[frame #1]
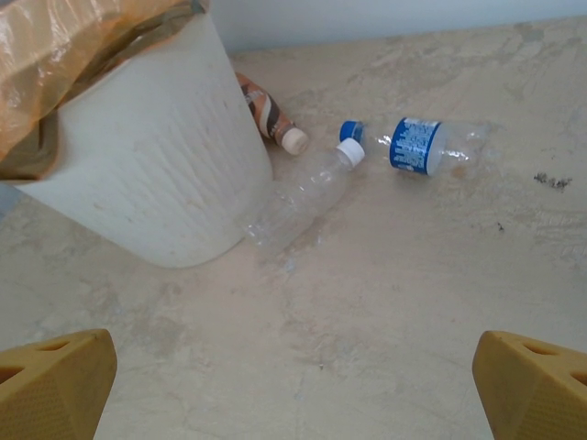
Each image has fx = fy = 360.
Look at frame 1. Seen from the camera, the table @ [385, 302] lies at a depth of 13.7 inches.
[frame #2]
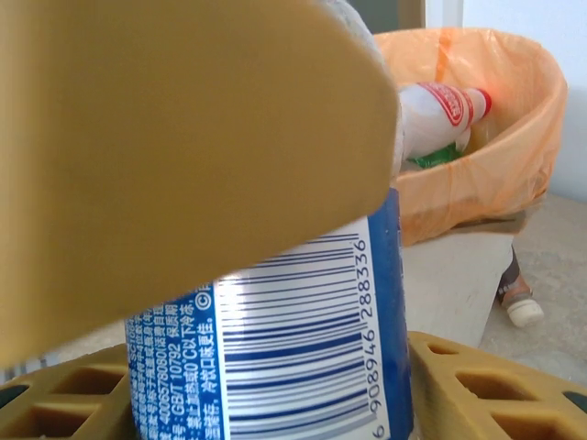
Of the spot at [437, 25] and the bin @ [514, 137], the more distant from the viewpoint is the spot at [437, 25].
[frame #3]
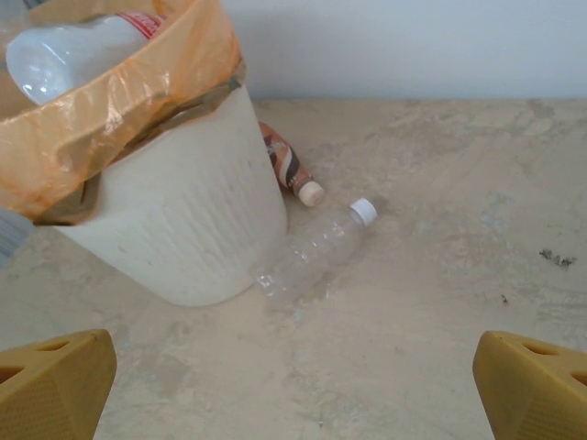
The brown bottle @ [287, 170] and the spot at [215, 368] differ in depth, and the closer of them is the spot at [215, 368].
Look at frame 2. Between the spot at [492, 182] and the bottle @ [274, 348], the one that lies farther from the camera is the spot at [492, 182].
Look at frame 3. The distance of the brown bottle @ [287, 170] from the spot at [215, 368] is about 10.6 inches.
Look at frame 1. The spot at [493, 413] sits 3.4 inches from the camera.
